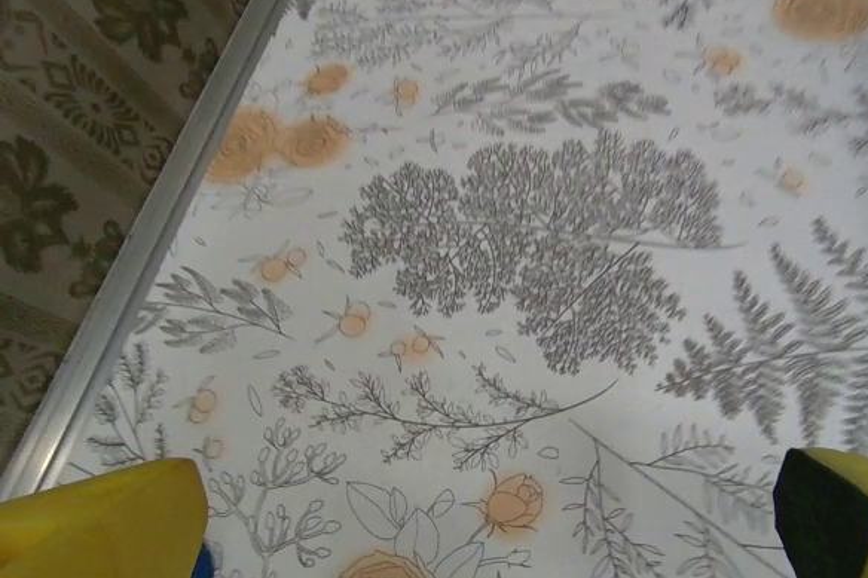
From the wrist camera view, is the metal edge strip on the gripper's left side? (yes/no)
Yes.
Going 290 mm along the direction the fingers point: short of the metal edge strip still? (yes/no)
No.
